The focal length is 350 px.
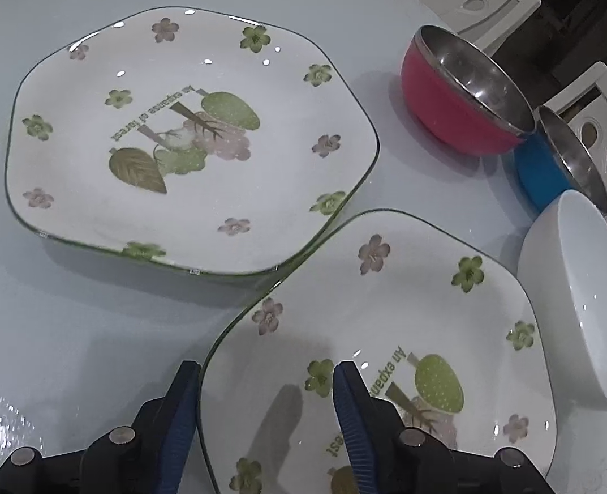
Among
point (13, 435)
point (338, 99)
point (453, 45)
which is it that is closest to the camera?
point (13, 435)

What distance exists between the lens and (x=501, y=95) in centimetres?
25.2

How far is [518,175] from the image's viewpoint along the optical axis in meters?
0.288

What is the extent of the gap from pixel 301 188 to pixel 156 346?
0.100 metres

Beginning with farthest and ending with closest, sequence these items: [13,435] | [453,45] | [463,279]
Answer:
[453,45] > [463,279] > [13,435]

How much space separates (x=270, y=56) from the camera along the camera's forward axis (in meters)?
0.201

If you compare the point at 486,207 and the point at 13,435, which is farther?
the point at 486,207

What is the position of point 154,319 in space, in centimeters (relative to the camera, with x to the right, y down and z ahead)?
(-6.4, 3.1, 13.8)

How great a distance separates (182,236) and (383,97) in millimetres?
207

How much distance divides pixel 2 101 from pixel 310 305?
242 millimetres

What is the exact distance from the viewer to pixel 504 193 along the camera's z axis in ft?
0.885

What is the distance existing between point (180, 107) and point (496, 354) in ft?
0.745

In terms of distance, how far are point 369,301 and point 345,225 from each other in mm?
38

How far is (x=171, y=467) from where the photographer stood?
0.227 feet

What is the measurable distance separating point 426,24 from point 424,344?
46.2cm

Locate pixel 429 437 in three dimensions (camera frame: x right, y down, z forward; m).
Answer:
(0.033, 0.047, 0.074)

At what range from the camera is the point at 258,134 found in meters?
0.188

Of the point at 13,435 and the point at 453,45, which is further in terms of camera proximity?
the point at 453,45

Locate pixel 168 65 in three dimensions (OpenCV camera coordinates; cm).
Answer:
(-8.1, -11.7, 18.8)

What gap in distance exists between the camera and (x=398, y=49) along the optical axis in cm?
32.3

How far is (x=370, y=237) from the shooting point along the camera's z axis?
0.151m

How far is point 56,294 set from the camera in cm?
12.6

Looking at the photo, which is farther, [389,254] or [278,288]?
[389,254]
